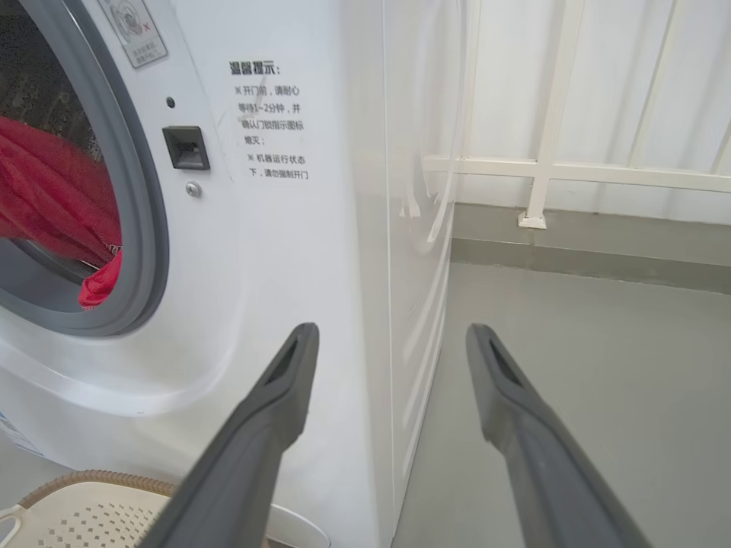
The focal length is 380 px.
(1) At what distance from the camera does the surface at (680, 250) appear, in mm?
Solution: 910
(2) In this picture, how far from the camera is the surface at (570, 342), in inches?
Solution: 29.4
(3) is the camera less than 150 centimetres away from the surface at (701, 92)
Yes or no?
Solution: Yes.
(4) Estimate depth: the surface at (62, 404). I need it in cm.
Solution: 39.0
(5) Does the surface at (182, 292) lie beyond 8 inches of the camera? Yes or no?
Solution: Yes.
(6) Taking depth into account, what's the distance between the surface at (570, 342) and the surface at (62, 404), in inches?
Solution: 32.6
